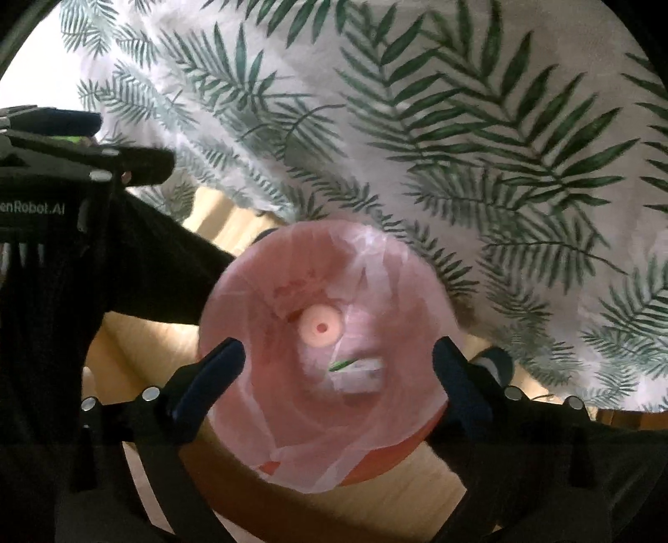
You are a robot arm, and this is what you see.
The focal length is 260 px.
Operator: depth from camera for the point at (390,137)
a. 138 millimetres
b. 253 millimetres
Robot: a.
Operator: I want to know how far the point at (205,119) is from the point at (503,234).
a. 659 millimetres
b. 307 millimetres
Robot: b.
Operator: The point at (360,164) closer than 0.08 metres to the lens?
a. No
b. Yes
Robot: a.
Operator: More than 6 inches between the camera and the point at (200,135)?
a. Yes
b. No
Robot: a.
